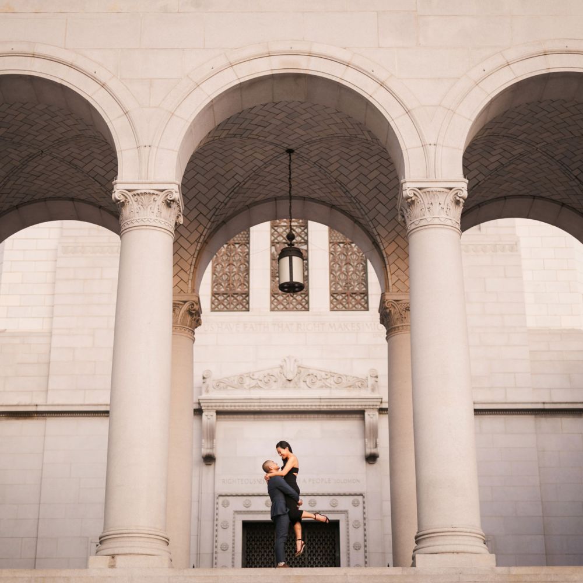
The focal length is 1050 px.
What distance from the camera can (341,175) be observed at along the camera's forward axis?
21094 millimetres

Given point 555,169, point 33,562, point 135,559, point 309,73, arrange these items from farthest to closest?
point 33,562 > point 555,169 > point 309,73 > point 135,559

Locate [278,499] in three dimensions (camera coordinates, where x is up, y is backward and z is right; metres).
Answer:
(-2.98, -15.02, -0.18)

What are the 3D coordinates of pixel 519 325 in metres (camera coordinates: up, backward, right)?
(-0.85, -26.69, 5.78)

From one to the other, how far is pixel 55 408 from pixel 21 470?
1665 mm

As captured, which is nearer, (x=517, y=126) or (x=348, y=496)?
(x=517, y=126)

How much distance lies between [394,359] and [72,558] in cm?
967

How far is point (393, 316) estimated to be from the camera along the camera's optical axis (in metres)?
20.5

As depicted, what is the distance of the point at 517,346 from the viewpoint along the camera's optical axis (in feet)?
86.8

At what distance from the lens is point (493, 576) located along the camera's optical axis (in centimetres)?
1327

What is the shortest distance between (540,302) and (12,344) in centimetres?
1347

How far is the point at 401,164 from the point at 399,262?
4.93m

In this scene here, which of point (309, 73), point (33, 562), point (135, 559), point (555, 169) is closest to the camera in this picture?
point (135, 559)

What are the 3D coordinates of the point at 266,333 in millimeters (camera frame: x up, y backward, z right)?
(-1064, -26453, -638)

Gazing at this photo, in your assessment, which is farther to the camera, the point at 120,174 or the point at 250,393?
the point at 250,393

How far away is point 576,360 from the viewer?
26.4m

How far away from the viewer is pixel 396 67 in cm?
1672

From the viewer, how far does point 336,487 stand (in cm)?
2506

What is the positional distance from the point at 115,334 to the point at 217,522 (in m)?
10.4

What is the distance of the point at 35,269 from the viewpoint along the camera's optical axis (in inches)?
1075

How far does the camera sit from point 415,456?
14898 millimetres

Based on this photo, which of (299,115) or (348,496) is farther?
(348,496)

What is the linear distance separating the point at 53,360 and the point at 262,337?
5.25 meters
